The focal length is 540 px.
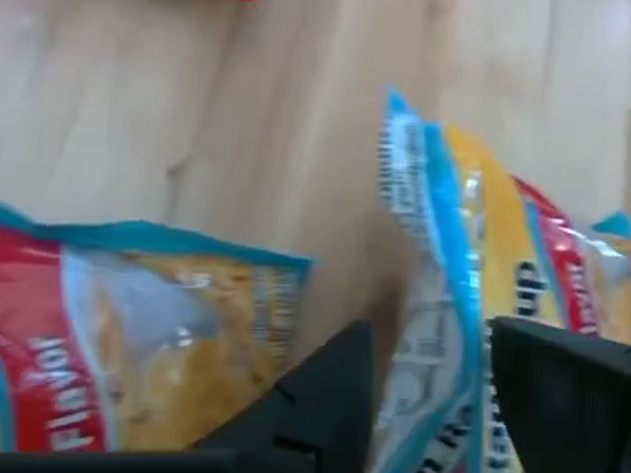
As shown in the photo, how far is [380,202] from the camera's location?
177 millimetres

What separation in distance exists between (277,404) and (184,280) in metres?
0.064

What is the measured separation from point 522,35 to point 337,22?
0.081m

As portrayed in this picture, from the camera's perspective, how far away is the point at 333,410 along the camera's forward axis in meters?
0.067

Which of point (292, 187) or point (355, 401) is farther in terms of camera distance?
point (292, 187)

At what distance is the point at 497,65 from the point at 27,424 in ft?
0.627

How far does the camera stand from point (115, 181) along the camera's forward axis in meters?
0.159

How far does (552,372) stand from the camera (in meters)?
0.075

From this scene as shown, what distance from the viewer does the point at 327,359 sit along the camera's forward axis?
8.3 cm

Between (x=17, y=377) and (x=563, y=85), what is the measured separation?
21.1 centimetres

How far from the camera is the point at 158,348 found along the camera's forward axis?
116mm

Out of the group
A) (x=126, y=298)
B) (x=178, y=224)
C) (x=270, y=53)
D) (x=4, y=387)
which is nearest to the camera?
(x=4, y=387)

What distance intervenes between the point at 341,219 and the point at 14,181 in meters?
0.090

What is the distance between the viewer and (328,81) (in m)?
0.184

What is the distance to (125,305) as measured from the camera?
0.117 metres

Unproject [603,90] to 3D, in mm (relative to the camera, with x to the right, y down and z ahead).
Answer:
(124, -63, 218)

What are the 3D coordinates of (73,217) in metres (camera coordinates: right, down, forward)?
(-0.064, -0.005, 0.153)

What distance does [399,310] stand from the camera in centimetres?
16.8

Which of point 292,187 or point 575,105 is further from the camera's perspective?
point 575,105

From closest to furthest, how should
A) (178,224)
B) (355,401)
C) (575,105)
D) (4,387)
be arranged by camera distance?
1. (355,401)
2. (4,387)
3. (178,224)
4. (575,105)

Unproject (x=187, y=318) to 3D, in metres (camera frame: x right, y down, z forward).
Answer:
(-0.028, 0.018, 0.123)

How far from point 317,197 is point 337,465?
11.4cm
